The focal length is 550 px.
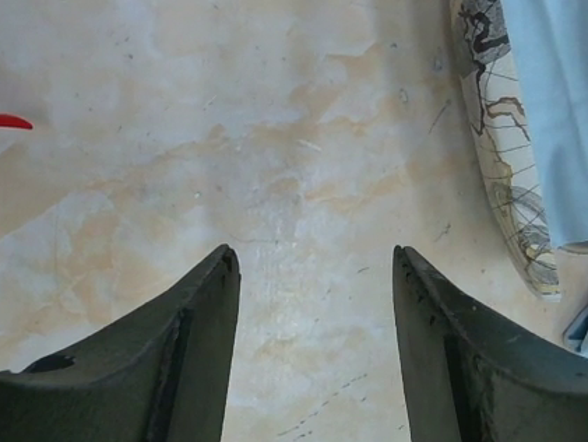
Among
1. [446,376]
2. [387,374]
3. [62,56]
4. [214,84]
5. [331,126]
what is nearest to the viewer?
[446,376]

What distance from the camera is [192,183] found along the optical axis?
214 mm

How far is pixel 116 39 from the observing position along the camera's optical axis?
0.195 meters

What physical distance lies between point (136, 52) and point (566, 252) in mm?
244

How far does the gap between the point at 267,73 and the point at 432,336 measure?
5.86 inches

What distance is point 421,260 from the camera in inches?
5.14

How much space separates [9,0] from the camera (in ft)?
0.591

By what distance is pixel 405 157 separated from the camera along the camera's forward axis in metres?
0.248

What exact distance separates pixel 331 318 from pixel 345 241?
3.5 cm

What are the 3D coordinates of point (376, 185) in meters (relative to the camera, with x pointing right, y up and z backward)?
(0.037, 0.016, -0.245)

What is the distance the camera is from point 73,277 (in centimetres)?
20.3

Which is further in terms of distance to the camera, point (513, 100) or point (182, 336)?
point (513, 100)

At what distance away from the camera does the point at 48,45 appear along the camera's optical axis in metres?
0.187

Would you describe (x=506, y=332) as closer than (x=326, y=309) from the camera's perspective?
Yes

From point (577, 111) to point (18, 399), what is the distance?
270 mm

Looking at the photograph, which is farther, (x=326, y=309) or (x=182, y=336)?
(x=326, y=309)

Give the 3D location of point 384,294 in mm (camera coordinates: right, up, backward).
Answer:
(43, -34, -256)

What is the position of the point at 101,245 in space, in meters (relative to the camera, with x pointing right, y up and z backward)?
(-0.071, -0.009, -0.205)

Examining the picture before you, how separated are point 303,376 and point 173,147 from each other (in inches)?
4.57

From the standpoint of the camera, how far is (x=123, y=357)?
7.9 cm

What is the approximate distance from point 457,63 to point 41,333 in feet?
0.644

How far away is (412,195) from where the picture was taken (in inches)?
9.96

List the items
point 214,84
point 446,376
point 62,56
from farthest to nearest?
point 214,84 > point 62,56 > point 446,376
